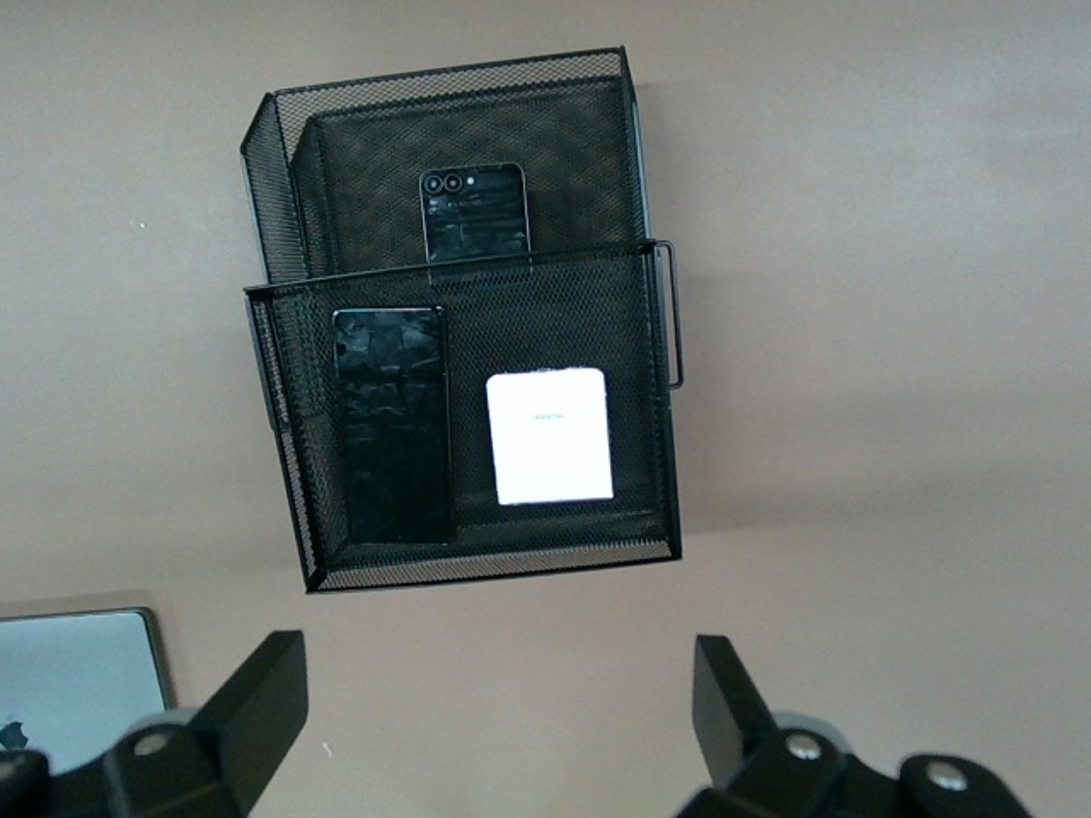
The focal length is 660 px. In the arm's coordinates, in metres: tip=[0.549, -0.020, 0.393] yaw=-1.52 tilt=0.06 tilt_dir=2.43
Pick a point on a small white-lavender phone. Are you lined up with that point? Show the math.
Small white-lavender phone: pixel (549, 437)
Where the gripper would land: (545, 442)
Gap right in the picture ~ 0.003 m
Gap up in the picture ~ 0.003 m
Picture right, in the arm's axes = (cos(yaw), sin(yaw)) = (cos(-1.52), sin(-1.52)) = (0.051, -0.999)
Picture up, in the arm's axes = (-sin(yaw), cos(yaw)) = (0.999, 0.051)
Move = gap right * picture right + gap up * picture up = 0.003 * (0.051, -0.999) + 0.003 * (0.999, 0.051) = (0.003, -0.003) m
Goal = tip + move = (0.549, -0.020) + (0.003, -0.003) = (0.552, -0.023) m
Length of the move = sqrt(0.003**2 + (-0.003)**2) = 0.004 m
Lined up (within 0.02 m)? 0.004 < 0.02, so yes
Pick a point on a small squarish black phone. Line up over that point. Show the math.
Small squarish black phone: pixel (474, 212)
Where the gripper would land: (545, 442)
Gap right in the picture ~ -0.048 m
Gap up in the picture ~ 0.148 m
Picture right, in the arm's axes = (cos(yaw), sin(yaw)) = (cos(-1.52), sin(-1.52)) = (0.051, -0.999)
Picture up, in the arm's axes = (-sin(yaw), cos(yaw)) = (0.999, 0.051)
Move = gap right * picture right + gap up * picture up = -0.048 * (0.051, -0.999) + 0.148 * (0.999, 0.051) = (0.145, 0.056) m
Goal = tip + move = (0.549, -0.020) + (0.145, 0.056) = (0.694, 0.036) m
Length of the move = sqrt(0.145**2 + 0.056**2) = 0.155 m
Lined up to begin with (within 0.02 m)? 0.155 >= 0.02, so no
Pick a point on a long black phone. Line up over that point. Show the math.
Long black phone: pixel (394, 425)
Where the gripper would land: (545, 442)
Gap right in the picture ~ -0.097 m
Gap up in the picture ~ 0.010 m
Picture right, in the arm's axes = (cos(yaw), sin(yaw)) = (cos(-1.52), sin(-1.52)) = (0.051, -0.999)
Picture up, in the arm's axes = (-sin(yaw), cos(yaw)) = (0.999, 0.051)
Move = gap right * picture right + gap up * picture up = -0.097 * (0.051, -0.999) + 0.010 * (0.999, 0.051) = (0.005, 0.097) m
Goal = tip + move = (0.549, -0.020) + (0.005, 0.097) = (0.554, 0.077) m
Length of the move = sqrt(0.005**2 + 0.097**2) = 0.097 m
Lined up to begin with (within 0.02 m)? 0.097 >= 0.02, so no
